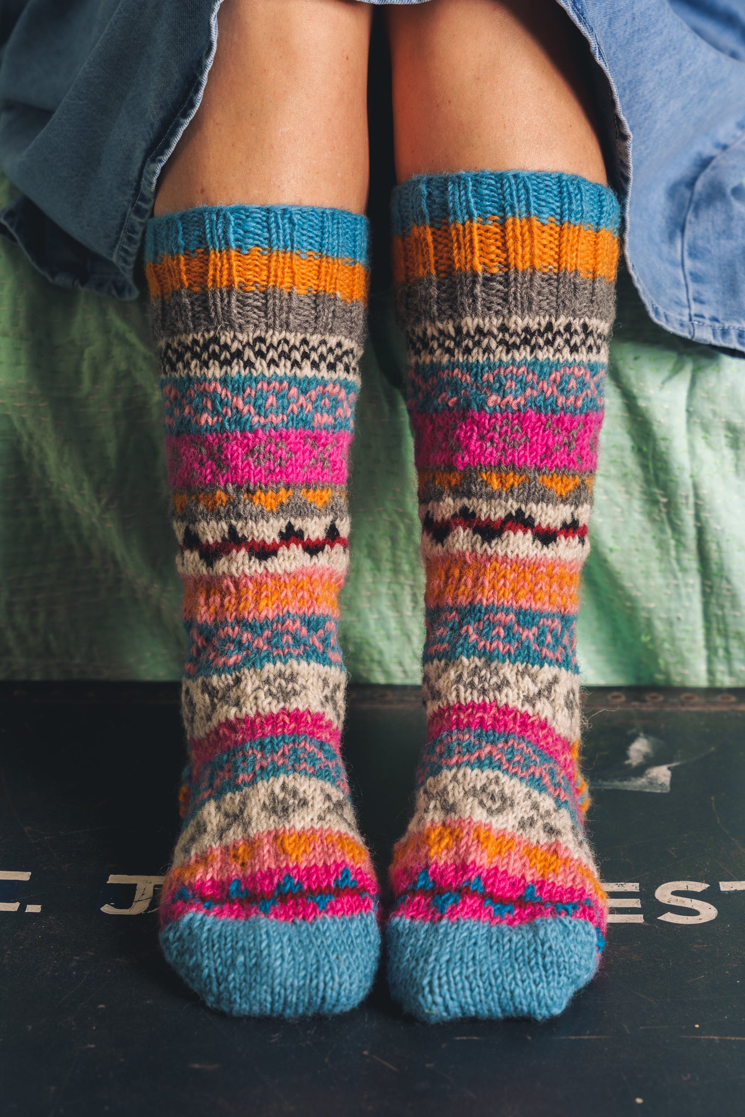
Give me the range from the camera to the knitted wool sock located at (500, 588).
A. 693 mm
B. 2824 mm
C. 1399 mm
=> A
